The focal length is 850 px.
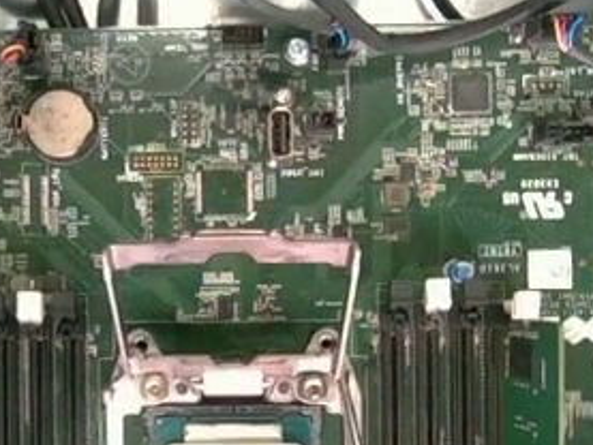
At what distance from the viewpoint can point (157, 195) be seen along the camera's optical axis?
25.3 centimetres

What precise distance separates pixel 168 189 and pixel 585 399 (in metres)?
0.139

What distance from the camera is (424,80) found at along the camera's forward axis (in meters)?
0.263

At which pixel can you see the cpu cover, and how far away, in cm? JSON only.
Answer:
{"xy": [165, 255], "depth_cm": 24.0}

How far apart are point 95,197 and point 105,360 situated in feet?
0.161

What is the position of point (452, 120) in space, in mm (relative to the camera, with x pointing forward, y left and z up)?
(262, -46, 30)

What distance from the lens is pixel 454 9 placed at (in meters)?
0.266

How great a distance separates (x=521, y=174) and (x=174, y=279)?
108mm

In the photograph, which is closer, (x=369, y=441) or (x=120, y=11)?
(x=369, y=441)

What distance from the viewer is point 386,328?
0.253 m

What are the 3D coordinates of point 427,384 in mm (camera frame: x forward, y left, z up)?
(252, -38, -48)

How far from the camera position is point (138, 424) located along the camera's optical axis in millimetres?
246

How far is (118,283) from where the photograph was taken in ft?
0.803

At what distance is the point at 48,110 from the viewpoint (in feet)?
0.811

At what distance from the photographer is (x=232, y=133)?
25.7 cm

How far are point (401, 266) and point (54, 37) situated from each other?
12.5 cm
